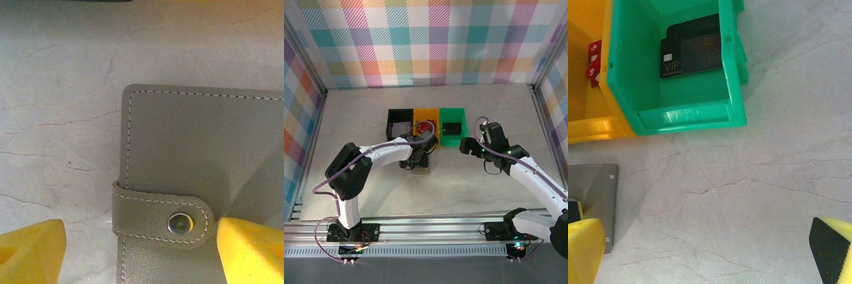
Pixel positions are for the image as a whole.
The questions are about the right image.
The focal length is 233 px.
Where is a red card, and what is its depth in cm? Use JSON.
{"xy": [594, 64], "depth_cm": 32.6}
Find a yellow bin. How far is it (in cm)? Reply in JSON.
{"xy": [576, 127], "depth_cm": 27.1}
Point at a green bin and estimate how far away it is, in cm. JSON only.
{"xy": [682, 114], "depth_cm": 22.3}
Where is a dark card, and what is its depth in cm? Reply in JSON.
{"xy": [692, 56], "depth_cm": 27.4}
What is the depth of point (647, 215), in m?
0.267
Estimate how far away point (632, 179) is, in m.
0.283
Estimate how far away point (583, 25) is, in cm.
31.7
